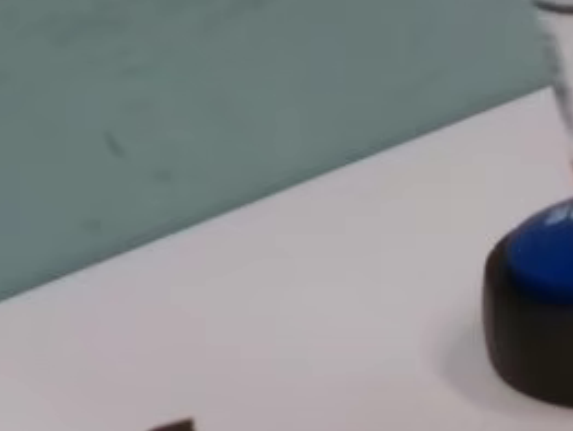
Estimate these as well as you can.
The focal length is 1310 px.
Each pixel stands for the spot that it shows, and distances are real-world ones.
Input: How far is it from the point at 263,1 over to the point at 178,167?
Output: 8.3cm
Input: Is the point at 51,165 farther from the camera than the point at 291,318, or is it the other way around?
Output: The point at 51,165
Input: Looking at this photo, what's the depth of the point at 263,1?
Output: 57.8cm
Input: How far apart are the point at 51,165 and the point at 291,318 in real space, point to point?
Output: 14.8cm
Input: In this photo, does the point at 160,29 lie less than 130cm from the point the shot was taken from?
Output: Yes
Input: camera to the point at 285,42 distance pls
Output: 58.6cm
Input: how far between the point at 285,42 and the point at 377,138
Output: 6.6cm
